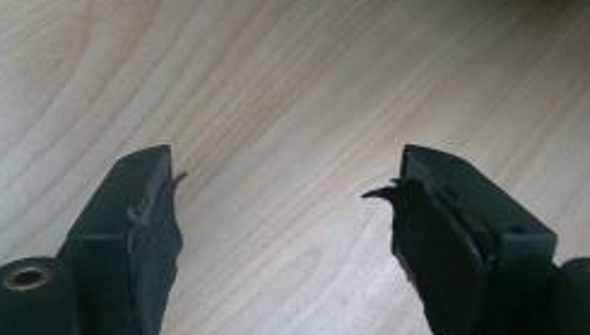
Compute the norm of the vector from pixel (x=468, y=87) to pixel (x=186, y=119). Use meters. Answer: I'd say 0.128 meters.
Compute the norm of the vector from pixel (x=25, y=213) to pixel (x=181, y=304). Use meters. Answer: I'd say 0.065 meters.
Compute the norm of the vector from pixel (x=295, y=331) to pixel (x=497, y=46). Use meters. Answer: I'd say 0.162 meters.
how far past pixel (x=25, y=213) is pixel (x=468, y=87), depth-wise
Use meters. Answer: 0.067 meters, approximately.
